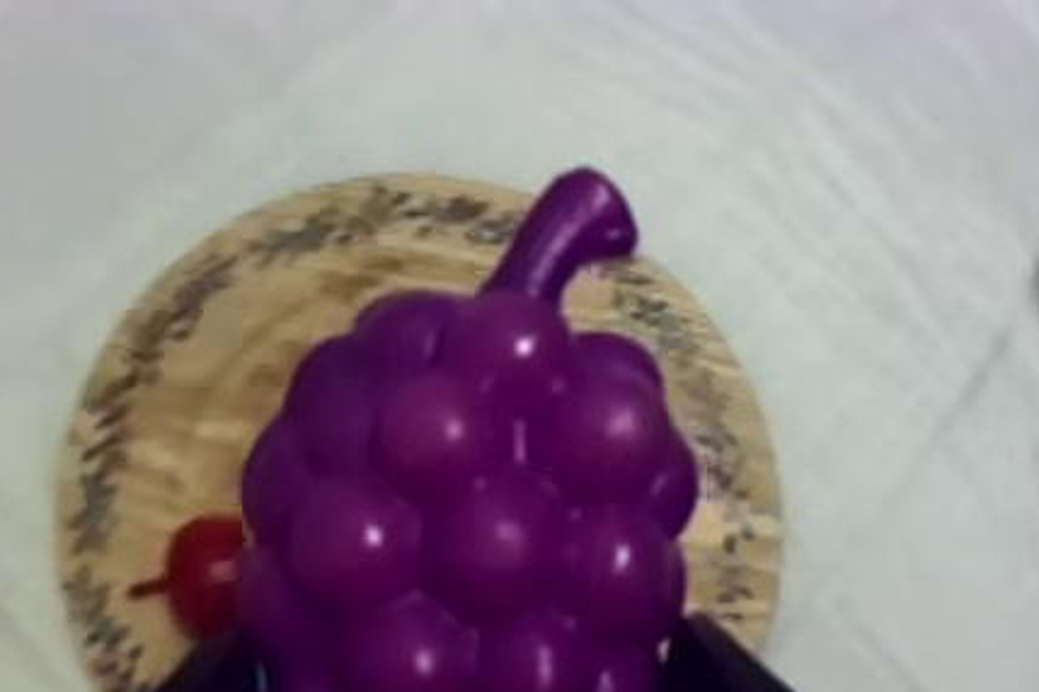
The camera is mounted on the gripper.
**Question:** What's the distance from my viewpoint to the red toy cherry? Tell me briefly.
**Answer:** It's roughly 36.3 cm from the lens.

